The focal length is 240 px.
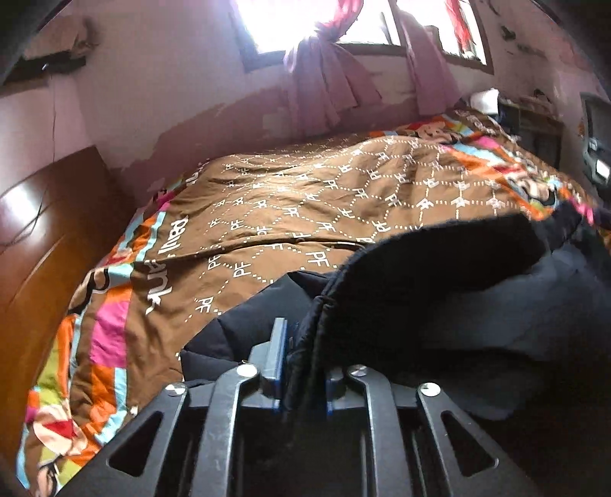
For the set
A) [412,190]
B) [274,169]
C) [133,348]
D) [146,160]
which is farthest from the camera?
[146,160]

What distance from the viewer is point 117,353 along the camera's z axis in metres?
0.315

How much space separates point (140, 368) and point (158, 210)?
0.614 metres

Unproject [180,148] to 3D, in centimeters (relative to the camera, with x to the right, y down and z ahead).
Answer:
(-64.6, -60.7, 101.7)

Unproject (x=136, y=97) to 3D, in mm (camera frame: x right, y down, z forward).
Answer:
(-877, -873, 770)

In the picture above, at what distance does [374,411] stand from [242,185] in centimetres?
73.7

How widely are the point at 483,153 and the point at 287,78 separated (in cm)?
97.5

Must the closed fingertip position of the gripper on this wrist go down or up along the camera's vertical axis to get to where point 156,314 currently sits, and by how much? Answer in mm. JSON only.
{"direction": "down", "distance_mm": 58}

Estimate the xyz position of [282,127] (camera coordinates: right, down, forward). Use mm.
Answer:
(-100, -695, 1062)

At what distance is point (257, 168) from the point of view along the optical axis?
771 millimetres

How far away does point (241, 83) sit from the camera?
893 mm

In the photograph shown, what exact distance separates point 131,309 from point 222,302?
10.38 inches

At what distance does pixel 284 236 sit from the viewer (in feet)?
1.219

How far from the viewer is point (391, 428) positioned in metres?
0.049

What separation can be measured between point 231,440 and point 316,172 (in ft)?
1.910

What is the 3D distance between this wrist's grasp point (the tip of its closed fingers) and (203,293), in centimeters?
24.5

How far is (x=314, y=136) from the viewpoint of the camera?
1042 mm

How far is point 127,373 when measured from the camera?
0.979ft

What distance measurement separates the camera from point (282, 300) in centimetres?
22.1

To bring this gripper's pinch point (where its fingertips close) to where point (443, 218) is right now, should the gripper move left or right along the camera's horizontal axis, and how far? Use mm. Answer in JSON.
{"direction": "right", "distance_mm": 247}

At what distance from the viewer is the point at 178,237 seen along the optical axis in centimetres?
55.3

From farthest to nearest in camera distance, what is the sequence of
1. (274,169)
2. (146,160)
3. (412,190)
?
(146,160), (274,169), (412,190)

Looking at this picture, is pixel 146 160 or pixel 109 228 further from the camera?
pixel 146 160

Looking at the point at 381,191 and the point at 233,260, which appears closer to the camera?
the point at 233,260

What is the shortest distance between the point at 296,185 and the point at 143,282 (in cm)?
41.1

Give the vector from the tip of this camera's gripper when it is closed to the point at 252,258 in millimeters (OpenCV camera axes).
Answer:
(-73, -41, 211)

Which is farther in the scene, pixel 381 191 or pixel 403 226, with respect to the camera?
pixel 381 191
